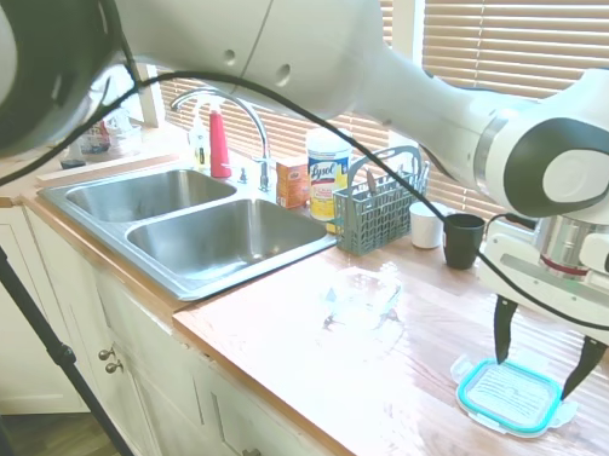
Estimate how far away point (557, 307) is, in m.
0.51
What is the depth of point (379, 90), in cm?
41.1
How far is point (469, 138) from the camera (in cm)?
42.8
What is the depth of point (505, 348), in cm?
59.0
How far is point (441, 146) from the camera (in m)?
0.47
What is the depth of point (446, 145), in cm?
46.3
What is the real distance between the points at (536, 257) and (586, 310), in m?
0.07
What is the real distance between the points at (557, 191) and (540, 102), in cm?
7.8
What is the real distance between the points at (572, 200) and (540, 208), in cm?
2.7
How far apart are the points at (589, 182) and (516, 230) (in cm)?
15.1
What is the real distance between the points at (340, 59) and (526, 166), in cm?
17.6
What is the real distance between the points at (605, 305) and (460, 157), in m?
0.21
